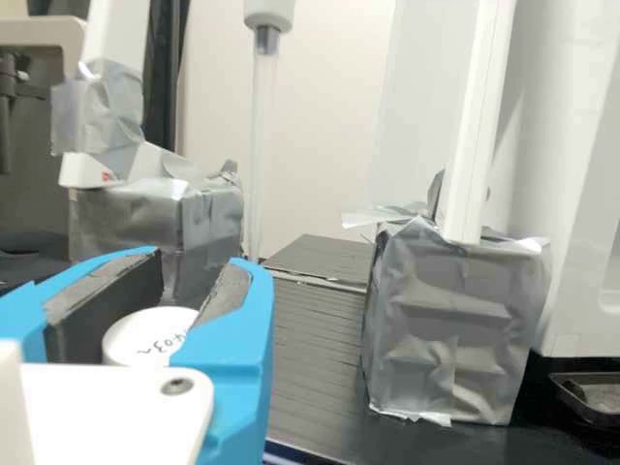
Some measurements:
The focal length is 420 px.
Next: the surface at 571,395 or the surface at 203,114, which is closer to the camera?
The surface at 571,395.
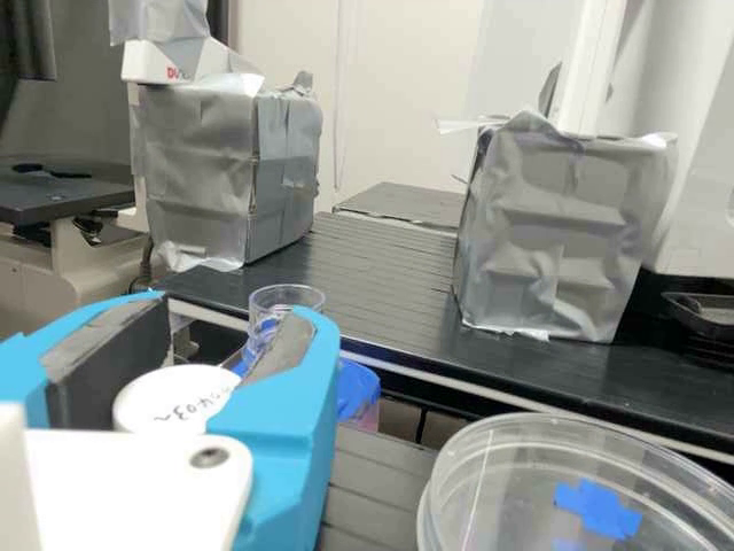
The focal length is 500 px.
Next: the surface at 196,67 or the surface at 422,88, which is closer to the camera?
The surface at 196,67.
